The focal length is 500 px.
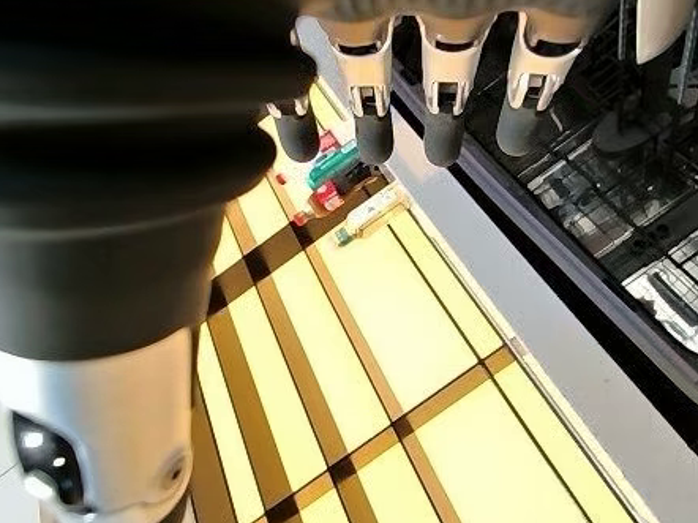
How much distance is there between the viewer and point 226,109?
64mm

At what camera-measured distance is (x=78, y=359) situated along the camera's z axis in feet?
0.21

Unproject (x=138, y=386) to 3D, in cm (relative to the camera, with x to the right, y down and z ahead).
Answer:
(-2.9, 1.7, 6.9)

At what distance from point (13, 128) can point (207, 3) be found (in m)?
0.02

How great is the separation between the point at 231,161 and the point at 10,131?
23 millimetres

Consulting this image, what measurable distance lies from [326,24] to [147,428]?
3.14 inches

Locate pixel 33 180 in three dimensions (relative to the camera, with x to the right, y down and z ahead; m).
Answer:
(-0.031, -0.008, 0.052)

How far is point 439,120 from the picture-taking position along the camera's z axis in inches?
6.55

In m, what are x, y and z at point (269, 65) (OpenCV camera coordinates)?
(-0.010, -0.025, 0.065)

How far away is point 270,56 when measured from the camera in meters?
0.07

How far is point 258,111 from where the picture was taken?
69 millimetres

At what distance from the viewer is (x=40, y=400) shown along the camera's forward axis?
0.217 ft

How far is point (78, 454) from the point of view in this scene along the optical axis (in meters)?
0.07

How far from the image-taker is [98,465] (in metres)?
0.07

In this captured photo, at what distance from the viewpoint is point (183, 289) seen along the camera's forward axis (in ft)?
0.22
